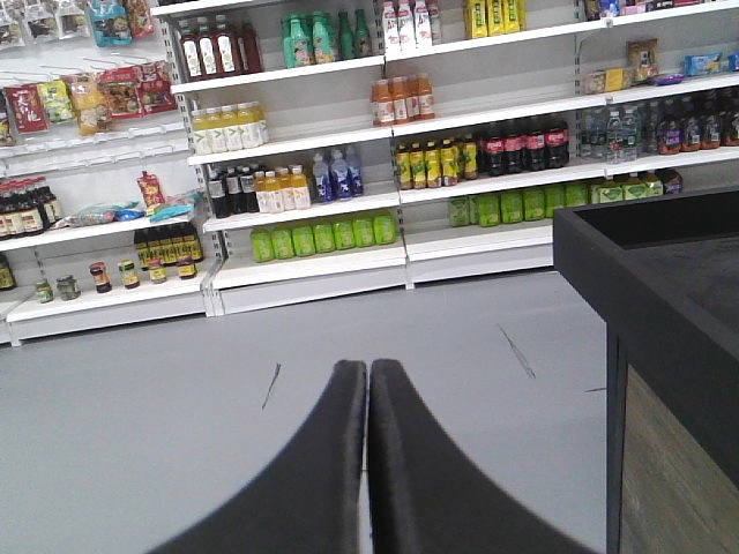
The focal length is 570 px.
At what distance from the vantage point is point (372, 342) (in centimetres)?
218.6

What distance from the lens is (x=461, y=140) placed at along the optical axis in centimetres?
261.0

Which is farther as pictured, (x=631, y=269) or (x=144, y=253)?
(x=144, y=253)

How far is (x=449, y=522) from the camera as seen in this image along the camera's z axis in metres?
0.06

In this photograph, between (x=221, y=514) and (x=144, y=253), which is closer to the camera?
(x=221, y=514)

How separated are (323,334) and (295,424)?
588 mm

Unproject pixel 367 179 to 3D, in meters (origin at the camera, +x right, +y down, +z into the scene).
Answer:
(0.005, -0.399, 2.849)

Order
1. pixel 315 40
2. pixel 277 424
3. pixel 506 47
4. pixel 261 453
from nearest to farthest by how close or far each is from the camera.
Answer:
pixel 261 453
pixel 277 424
pixel 315 40
pixel 506 47

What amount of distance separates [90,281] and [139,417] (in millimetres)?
1215

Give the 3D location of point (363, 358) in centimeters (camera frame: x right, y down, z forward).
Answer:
(-1.3, 36.2, 208.2)

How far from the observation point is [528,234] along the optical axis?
260.4 centimetres

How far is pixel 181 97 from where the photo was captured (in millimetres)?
2643

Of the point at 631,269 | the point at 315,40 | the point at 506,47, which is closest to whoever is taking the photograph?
the point at 631,269

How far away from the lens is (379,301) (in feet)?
8.31

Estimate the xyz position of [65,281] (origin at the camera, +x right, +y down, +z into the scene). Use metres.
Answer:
(-1.378, 0.100, 2.643)

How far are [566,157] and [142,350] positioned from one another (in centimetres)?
203.7

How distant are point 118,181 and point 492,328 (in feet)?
6.36

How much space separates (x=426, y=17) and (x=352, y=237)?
101.2 cm

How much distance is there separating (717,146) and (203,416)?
2377mm

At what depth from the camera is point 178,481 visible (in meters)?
1.58

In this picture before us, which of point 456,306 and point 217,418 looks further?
point 456,306

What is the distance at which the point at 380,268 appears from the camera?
2.59 metres

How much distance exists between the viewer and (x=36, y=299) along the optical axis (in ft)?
9.07
